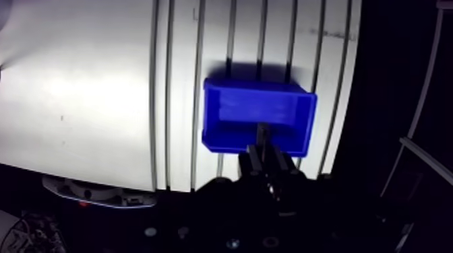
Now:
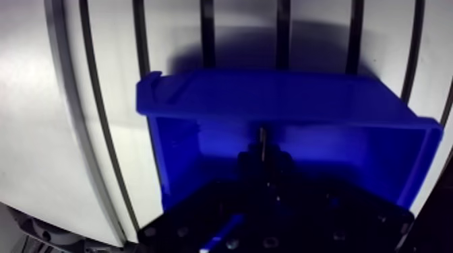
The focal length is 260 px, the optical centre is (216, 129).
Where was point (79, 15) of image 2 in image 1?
[166, 46]
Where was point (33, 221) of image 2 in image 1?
[71, 185]
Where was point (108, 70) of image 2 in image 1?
[178, 75]
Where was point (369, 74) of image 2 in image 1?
[294, 83]
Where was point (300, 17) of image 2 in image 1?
[266, 60]
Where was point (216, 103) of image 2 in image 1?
[239, 87]
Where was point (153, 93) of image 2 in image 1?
[215, 83]
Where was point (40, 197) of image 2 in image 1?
[95, 158]
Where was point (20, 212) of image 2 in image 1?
[59, 179]
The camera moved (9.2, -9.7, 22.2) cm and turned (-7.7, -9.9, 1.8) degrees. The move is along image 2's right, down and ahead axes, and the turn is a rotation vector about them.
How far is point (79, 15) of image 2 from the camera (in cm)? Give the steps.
Same point in image 1: (166, 46)
Lens distortion: too large to triangulate
Depth by eye: about 17.3 cm
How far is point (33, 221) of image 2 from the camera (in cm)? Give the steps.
Same point in image 1: (71, 185)
Lens distortion: too large to triangulate
Depth by eye: about 34.5 cm
